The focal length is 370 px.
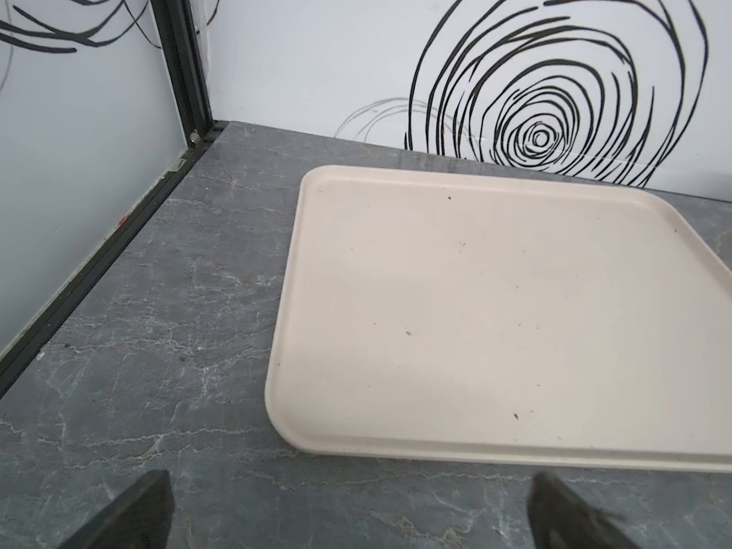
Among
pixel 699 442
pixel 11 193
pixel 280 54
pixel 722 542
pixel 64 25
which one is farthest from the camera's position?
pixel 280 54

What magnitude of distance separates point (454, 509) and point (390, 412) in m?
0.058

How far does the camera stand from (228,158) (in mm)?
396

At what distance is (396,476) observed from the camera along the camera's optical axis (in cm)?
20.8

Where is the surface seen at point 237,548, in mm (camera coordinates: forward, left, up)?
(178, 63, -125)

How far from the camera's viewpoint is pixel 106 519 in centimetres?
7.1

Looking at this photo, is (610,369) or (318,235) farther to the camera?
(318,235)

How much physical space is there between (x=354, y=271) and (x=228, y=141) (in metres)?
0.236

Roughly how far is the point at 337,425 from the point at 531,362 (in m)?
0.143

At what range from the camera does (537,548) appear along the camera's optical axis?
0.090m

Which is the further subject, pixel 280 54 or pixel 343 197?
pixel 280 54

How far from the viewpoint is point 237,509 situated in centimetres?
18.8

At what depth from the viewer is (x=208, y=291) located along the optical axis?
27.7 centimetres

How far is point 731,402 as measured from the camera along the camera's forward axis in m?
0.261

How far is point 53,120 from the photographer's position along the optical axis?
0.953ft

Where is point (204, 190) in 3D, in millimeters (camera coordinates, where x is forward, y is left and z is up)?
(357, 160, 77)

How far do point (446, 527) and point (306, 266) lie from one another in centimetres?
19.0

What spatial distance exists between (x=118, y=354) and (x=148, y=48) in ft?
1.060

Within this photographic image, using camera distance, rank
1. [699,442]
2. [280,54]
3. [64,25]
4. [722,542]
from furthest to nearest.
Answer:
[280,54], [64,25], [699,442], [722,542]

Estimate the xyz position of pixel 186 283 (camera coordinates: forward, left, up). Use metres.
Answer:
(0.279, 0.139, -0.007)

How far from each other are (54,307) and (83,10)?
238mm

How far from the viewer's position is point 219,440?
20.8cm

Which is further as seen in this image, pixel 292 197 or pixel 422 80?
pixel 422 80
